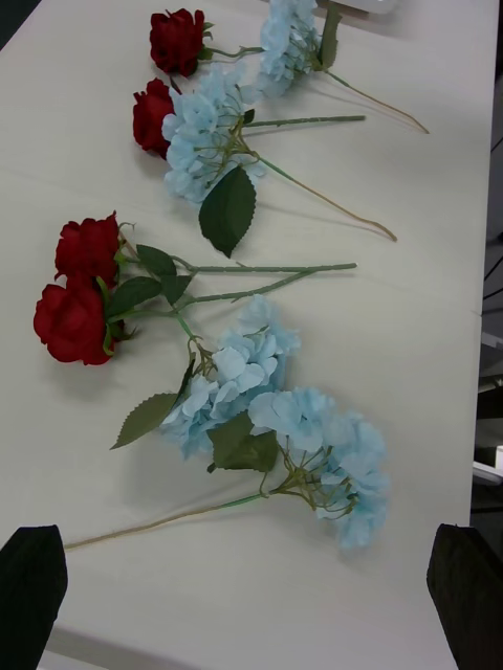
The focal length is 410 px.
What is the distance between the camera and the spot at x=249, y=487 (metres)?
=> 0.403 m.
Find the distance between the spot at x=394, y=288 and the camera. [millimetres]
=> 507 mm.
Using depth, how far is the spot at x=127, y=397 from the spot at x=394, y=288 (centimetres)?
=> 33.9 cm.
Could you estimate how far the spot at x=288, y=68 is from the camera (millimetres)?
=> 576 mm.
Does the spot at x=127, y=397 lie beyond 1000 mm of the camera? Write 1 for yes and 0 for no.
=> 0
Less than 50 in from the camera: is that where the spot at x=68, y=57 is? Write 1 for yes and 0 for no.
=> 1
